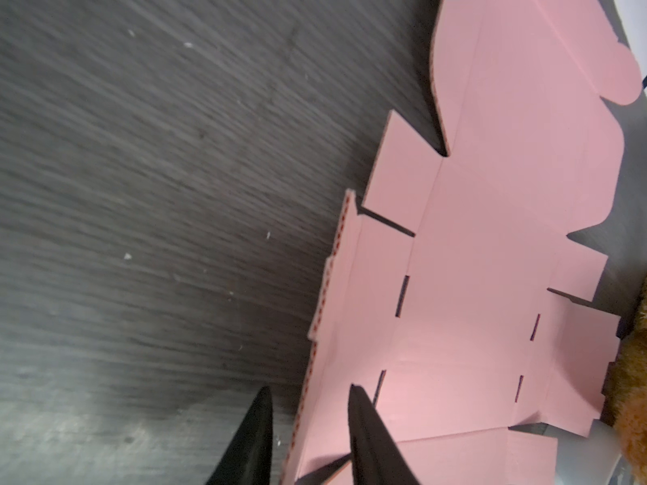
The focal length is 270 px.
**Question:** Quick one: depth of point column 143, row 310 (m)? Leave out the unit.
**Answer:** 0.083

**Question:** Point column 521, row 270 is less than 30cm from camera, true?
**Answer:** yes

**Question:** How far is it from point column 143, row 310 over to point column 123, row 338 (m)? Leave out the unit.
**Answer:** 0.010

